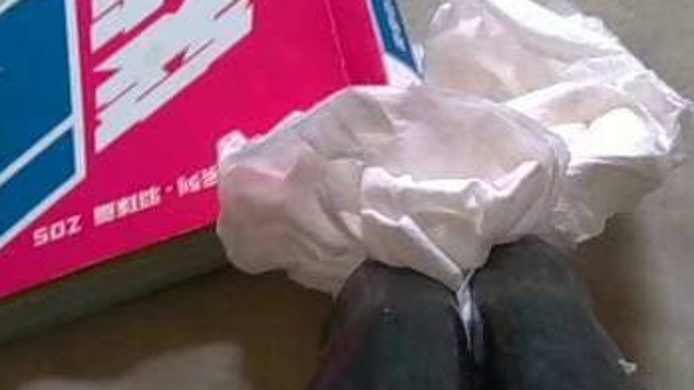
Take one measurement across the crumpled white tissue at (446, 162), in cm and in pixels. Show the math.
Real size ≈ 6.1 cm
Opposite edges: (292, 279), (615, 36)
Size in the image = √((615 − 292)² + (279 − 36)²) = 404 px
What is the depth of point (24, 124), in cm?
12.8
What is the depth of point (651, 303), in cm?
11.1
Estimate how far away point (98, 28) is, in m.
0.13
